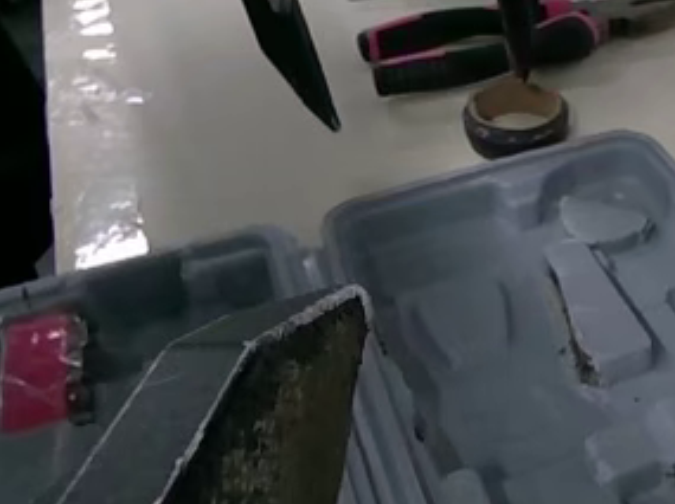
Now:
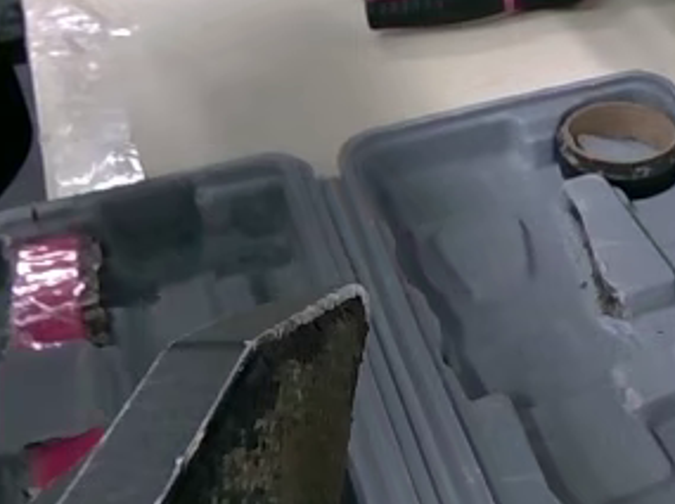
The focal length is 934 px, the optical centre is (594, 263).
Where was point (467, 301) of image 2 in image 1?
[446, 370]
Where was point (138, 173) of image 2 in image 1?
[140, 243]
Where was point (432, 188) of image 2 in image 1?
[419, 253]
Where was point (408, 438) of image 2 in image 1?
out of view
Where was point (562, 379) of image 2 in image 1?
[536, 450]
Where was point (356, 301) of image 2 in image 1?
on the gripper
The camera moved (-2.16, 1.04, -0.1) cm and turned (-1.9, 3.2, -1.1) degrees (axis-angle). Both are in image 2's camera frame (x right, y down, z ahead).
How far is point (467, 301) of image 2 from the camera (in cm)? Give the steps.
Match in image 1: (446, 370)
Lens distortion: small
With the camera's turn undone = (446, 370) rotated by (1.9, -3.2, 1.1) degrees = (391, 336)
Shift in x = 391 - 467 = -76 px
Pixels from centre = 391 - 594 = -203 px
Depth = (focal length * move right - pixels from centre * move ahead) / shift = (934 * (-2.16) - (-203) * (-0.1)) / (-76) = (-2017.44 - 20.3) / (-76) = -2037.74 / (-76) = 26.8 cm
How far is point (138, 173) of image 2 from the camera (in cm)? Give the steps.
Match in image 1: (140, 243)
Lens distortion: small
With the camera's turn undone = (140, 243) rotated by (1.9, -3.2, 1.1) degrees = (74, 201)
Shift in x = 74 - 138 = -64 px
Pixels from centre = 74 - 594 = -520 px
Depth = (focal length * move right - pixels from centre * move ahead) / shift = (934 * (-2.16) - (-520) * (-0.1)) / (-64) = (-2017.44 - 52) / (-64) = -2069.44 / (-64) = 32.3 cm
